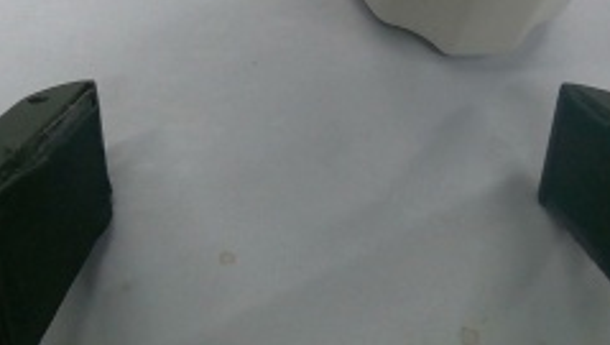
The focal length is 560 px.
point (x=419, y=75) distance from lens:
0.115 m
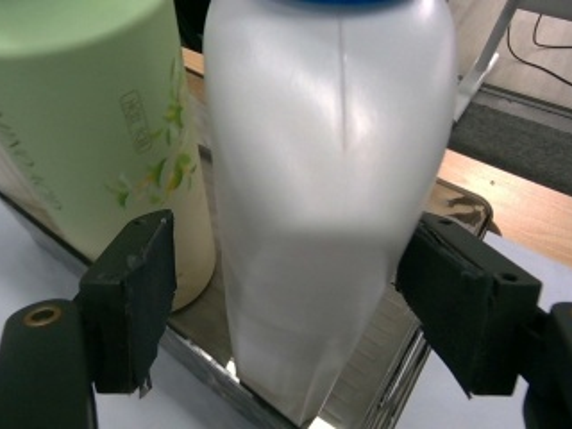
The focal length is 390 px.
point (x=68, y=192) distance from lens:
0.143 m
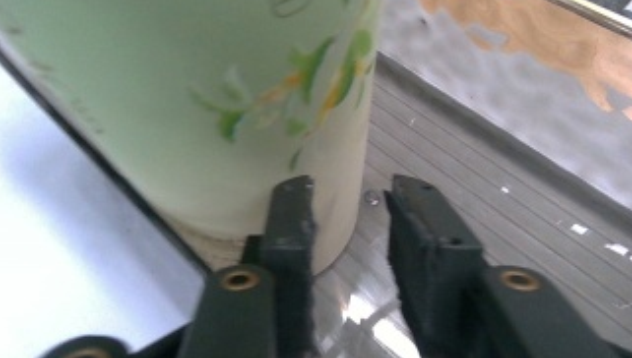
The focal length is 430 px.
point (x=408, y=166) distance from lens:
0.209 m
